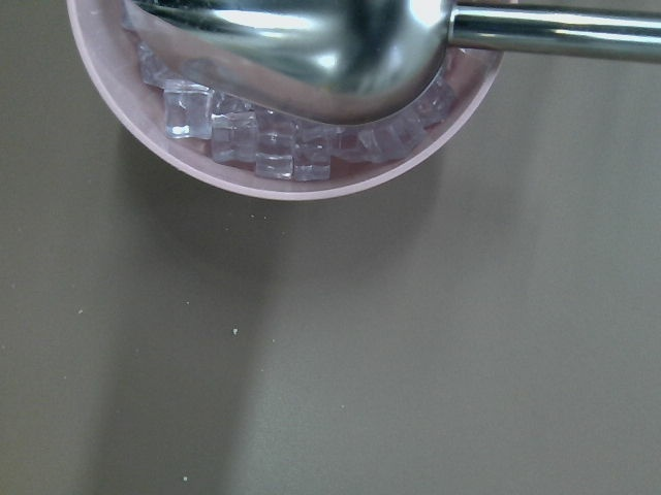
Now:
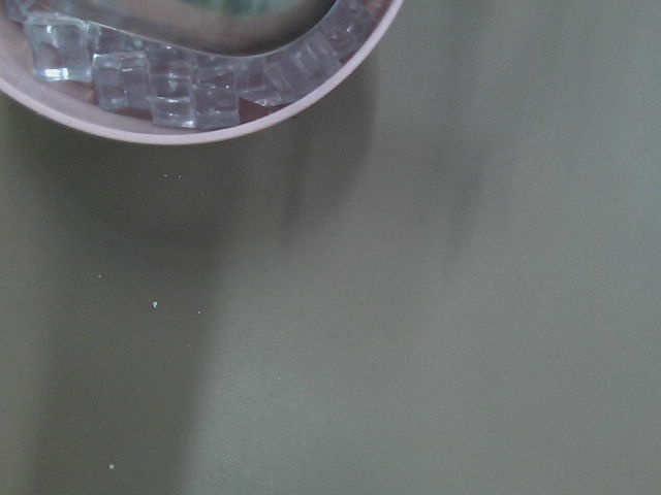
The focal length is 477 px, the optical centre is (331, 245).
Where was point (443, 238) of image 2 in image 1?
[500, 285]
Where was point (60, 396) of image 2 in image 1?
[143, 409]
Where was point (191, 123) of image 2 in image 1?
[288, 175]
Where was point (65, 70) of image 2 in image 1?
[187, 127]
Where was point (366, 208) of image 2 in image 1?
[429, 254]
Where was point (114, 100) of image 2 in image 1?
[222, 153]
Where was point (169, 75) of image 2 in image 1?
[272, 134]
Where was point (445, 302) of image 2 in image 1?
[499, 344]
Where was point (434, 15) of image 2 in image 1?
[499, 83]
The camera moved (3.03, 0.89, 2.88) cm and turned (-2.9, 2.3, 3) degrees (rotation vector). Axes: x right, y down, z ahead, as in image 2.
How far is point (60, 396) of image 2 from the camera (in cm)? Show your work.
Same point in image 1: (143, 409)
Lens distortion: small
With the camera's turn undone = (143, 409) rotated by (2.9, -2.3, -3) degrees = (132, 395)
Parallax in x = 132 - 60 = 72 px
Pixels from centre = 132 - 331 = -199 px
Depth = (focal length * move right - pixels from centre * move ahead) / parallax = (477 * 3.03 - (-199) * 2.88) / 72 = (1445.31 - (-573.12)) / 72 = 2018.43 / 72 = 28.0 cm
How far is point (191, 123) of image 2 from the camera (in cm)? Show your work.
Same point in image 1: (288, 175)
Lens distortion: small
With the camera's turn undone = (288, 175) rotated by (2.9, -2.3, -3) degrees = (264, 153)
Parallax in x = 264 - 191 = 73 px
Pixels from centre = 264 - 331 = -67 px
Depth = (focal length * move right - pixels from centre * move ahead) / parallax = (477 * 3.03 - (-67) * 2.88) / 73 = (1445.31 - (-192.96)) / 73 = 1638.27 / 73 = 22.4 cm
